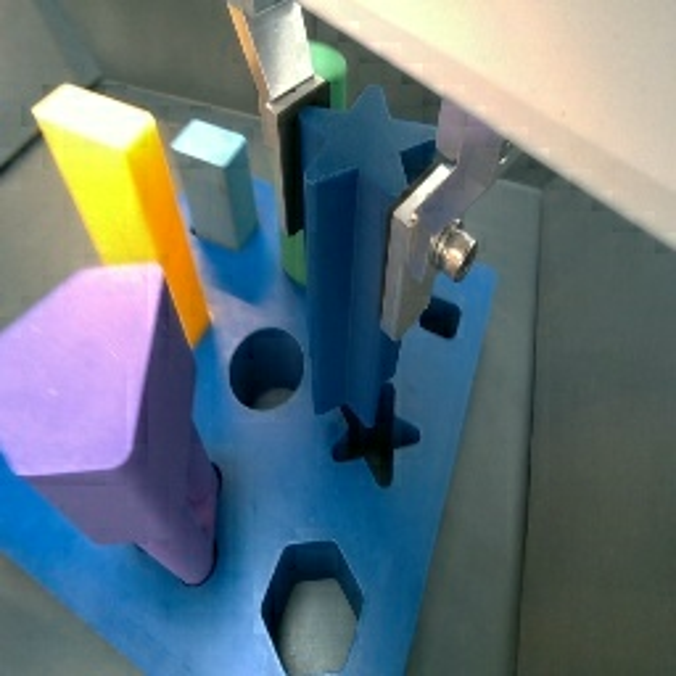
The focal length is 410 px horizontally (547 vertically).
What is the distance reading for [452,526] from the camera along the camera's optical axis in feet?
0.780

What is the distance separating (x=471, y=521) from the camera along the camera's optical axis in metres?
0.239

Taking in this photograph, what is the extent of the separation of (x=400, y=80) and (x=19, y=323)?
347mm

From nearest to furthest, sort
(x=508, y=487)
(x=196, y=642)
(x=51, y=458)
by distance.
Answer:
(x=51, y=458) → (x=196, y=642) → (x=508, y=487)

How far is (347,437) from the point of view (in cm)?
21.9

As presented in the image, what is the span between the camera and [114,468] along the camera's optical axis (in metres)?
0.099

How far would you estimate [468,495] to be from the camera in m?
0.246

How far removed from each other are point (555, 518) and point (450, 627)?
0.232 ft

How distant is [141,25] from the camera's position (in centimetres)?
43.5

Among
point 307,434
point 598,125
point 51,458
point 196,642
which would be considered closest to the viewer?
point 598,125

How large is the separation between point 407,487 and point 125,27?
47.3cm

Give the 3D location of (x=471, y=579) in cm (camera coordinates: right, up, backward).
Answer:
(7.7, -9.9, -22.4)

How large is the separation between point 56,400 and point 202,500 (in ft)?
0.295

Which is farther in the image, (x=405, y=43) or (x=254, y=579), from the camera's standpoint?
(x=254, y=579)

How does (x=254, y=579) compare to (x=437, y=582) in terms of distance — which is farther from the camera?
(x=437, y=582)

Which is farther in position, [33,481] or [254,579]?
[254,579]

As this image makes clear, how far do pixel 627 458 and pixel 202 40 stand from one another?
0.445m

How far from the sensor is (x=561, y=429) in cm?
24.0

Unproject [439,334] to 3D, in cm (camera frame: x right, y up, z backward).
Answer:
(7.3, 0.2, -27.5)

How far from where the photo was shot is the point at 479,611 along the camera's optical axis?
0.712 feet

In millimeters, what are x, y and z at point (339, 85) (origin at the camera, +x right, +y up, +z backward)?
(4, 87, -188)

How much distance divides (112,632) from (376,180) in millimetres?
174

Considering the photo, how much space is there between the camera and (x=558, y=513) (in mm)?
218
